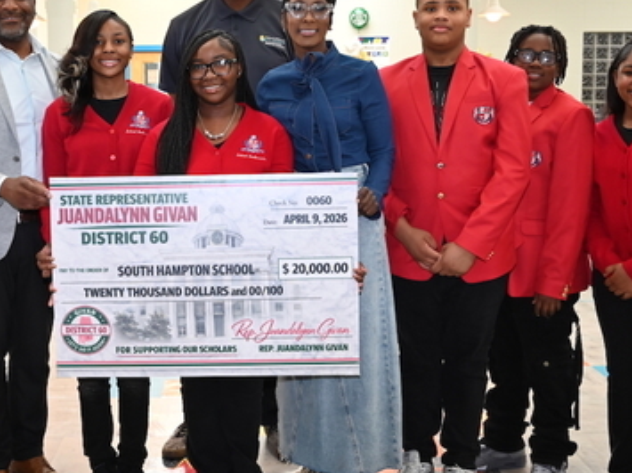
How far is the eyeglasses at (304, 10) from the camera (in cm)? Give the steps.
Edges: (283, 9), (333, 10)
Real span ≈ 14.9 cm
Span in the image = √((333 − 283)² + (10 − 9)²) = 50 px
Focal length ≈ 950 px
Distance from the camera = focal length × real span / span in the image = 950 × 14.9 / 50 = 283.1 cm
